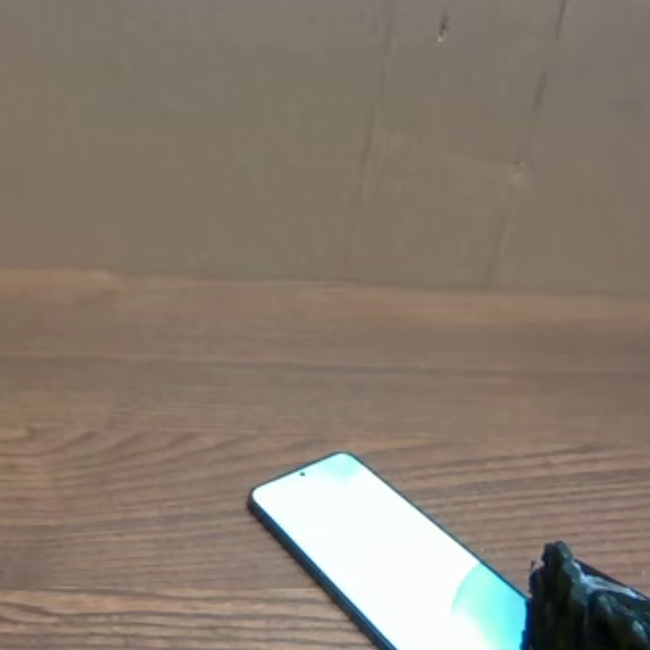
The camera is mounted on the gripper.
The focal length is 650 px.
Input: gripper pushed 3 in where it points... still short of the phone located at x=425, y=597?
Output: Yes.
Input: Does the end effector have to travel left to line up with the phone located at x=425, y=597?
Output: No.
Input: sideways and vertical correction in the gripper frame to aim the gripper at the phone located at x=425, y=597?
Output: 3.6 in right, 6.3 in down.
